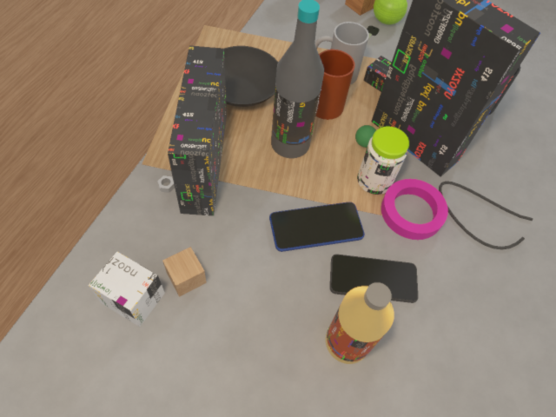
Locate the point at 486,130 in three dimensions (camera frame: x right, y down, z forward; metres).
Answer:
(0.423, -0.158, 0.978)

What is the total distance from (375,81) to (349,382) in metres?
0.609

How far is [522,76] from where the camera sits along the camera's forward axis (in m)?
1.068

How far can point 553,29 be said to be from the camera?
1161mm

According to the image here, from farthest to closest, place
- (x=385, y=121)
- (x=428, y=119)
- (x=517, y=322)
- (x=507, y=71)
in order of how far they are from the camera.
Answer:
(x=385, y=121) → (x=428, y=119) → (x=517, y=322) → (x=507, y=71)

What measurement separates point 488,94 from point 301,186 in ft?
1.119

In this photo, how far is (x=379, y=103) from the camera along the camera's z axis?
3.019 ft

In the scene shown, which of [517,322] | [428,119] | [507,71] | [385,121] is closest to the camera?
[507,71]

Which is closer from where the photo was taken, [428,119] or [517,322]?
[517,322]

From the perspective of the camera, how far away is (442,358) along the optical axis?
73.2cm

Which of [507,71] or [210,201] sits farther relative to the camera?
[210,201]

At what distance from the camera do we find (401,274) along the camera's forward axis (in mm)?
791

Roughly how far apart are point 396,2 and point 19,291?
56.74 inches

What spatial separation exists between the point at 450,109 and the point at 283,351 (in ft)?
1.559

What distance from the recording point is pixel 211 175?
750mm

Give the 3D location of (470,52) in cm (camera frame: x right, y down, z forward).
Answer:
(28.3, -23.0, 70.9)

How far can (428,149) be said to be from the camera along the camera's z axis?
0.890 metres

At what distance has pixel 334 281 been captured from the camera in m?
0.777

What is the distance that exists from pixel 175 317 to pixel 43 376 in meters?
0.196

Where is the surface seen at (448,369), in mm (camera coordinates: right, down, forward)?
(256, 242, 723)

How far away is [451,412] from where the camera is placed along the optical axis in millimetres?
692

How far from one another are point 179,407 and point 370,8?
3.155 ft
